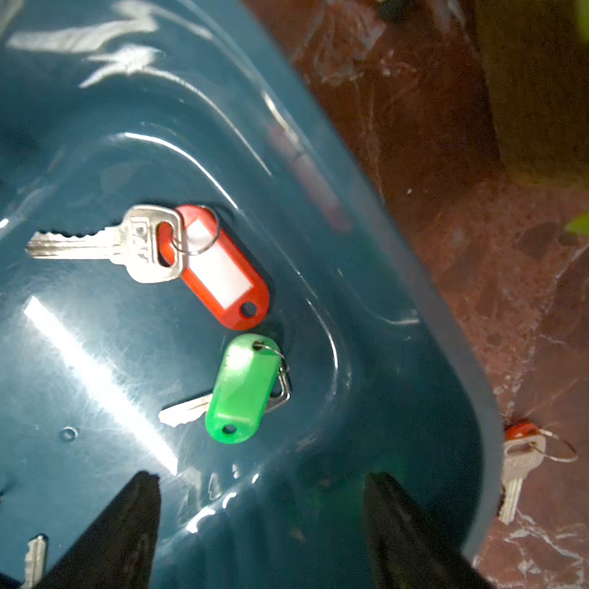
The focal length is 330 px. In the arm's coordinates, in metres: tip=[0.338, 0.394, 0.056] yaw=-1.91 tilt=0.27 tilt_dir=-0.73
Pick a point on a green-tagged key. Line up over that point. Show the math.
Green-tagged key: pixel (244, 387)
Going straight down, the gripper lands at: (253, 417)
Error right in the image ≈ -0.003 m
Error up in the image ≈ 0.012 m
Image right, in the arm's axes = (cos(yaw), sin(yaw)) = (cos(-1.91), sin(-1.91)) = (-0.333, -0.943)
Image up, in the arm's axes = (-sin(yaw), cos(yaw)) = (0.943, -0.333)
Move = error right × image right + error up × image up = -0.003 × (-0.333, -0.943) + 0.012 × (0.943, -0.333) = (0.012, -0.001) m
New position = tip + move = (0.338, 0.394) + (0.012, -0.001) = (0.350, 0.393) m
Distance to move = √(0.012² + (-0.001)²) = 0.012 m
Lined up before moving (within 0.02 m)? 0.012 < 0.02, so yes
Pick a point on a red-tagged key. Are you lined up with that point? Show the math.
Red-tagged key: pixel (224, 264)
Going straight down, the gripper lands at: (253, 417)
Error right in the image ≈ -0.010 m
Error up in the image ≈ 0.055 m
Image right, in the arm's axes = (cos(yaw), sin(yaw)) = (cos(-1.91), sin(-1.91)) = (-0.333, -0.943)
Image up, in the arm's axes = (-sin(yaw), cos(yaw)) = (0.943, -0.333)
Move = error right × image right + error up × image up = -0.010 × (-0.333, -0.943) + 0.055 × (0.943, -0.333) = (0.055, -0.009) m
New position = tip + move = (0.338, 0.394) + (0.055, -0.009) = (0.393, 0.385) m
Distance to move = √(0.055² + (-0.009)²) = 0.056 m
Lined up (within 0.02 m)? 0.056 ≥ 0.02, so no
